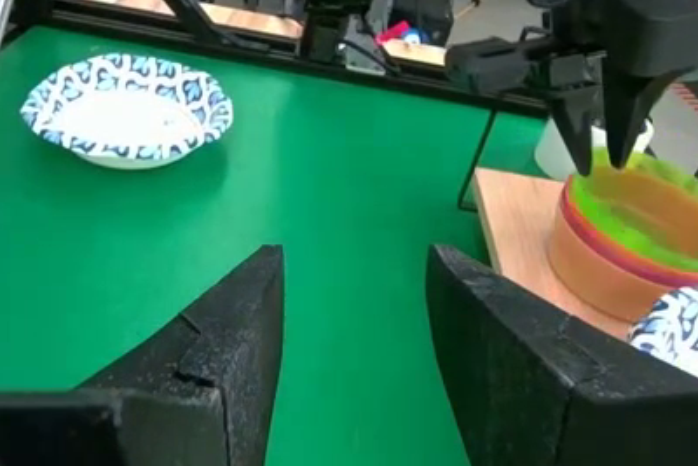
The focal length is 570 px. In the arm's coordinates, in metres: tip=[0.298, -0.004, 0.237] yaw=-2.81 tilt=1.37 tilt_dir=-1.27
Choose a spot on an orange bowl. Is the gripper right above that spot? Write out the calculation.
Orange bowl: at (604, 278)
Spot straight below the gripper: below the picture
Gap right in the picture ≈ 0.210 m
Gap up in the picture ≈ 0.204 m
Picture right, in the arm's axes = (cos(yaw), sin(yaw)) = (cos(-2.81), sin(-2.81)) = (-0.946, -0.326)
Picture up, in the arm's axes = (-sin(yaw), cos(yaw)) = (0.326, -0.946)
Move = gap right × picture right + gap up × picture up = 0.210 × (-0.946, -0.326) + 0.204 × (0.326, -0.946) = (-0.132, -0.261) m
Goal = tip + move = (0.298, -0.004) + (-0.132, -0.261) = (0.166, -0.265) m
Length of the move = √((-0.132)² + (-0.261)²) = 0.292 m
Lined up (within 0.02 m)? 0.292 ≥ 0.02, so no
